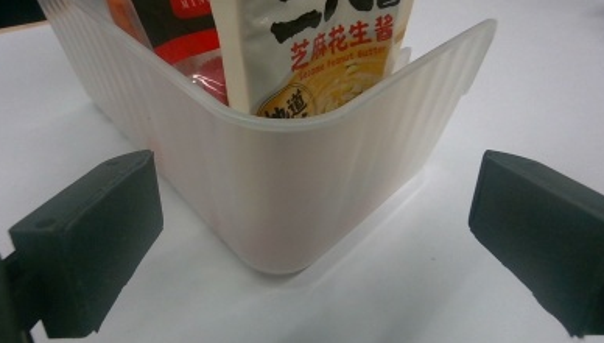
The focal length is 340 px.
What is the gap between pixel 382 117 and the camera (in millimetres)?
105

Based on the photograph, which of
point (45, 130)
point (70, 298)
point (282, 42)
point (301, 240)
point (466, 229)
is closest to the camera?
point (70, 298)

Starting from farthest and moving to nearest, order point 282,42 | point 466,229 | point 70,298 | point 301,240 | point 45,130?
point 45,130
point 466,229
point 301,240
point 282,42
point 70,298

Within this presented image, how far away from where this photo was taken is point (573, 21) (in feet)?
1.353

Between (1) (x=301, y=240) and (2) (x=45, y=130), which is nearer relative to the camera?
(1) (x=301, y=240)

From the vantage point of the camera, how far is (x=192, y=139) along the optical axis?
0.107 metres

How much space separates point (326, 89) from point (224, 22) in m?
0.043

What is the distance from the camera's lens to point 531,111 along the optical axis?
261 mm

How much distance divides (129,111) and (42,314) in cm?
12.2

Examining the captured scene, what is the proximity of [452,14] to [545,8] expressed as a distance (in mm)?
139

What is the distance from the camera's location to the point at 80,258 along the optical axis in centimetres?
6.1

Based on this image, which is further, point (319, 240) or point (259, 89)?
point (319, 240)

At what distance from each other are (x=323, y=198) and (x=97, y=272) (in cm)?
6.5

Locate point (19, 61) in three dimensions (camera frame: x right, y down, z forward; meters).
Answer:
(-0.244, -0.095, 0.283)

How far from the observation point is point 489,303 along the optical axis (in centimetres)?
14.4

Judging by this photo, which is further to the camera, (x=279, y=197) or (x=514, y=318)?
(x=514, y=318)

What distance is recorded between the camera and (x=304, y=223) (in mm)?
113

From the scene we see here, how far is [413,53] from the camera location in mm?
328

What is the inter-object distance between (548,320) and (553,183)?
10.0 cm

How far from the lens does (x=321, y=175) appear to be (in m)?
0.098

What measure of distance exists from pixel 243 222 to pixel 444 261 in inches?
3.90

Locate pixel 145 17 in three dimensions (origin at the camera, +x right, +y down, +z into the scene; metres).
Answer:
(-0.054, -0.053, 0.114)

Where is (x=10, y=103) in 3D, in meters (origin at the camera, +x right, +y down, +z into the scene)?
(-0.211, -0.049, 0.236)
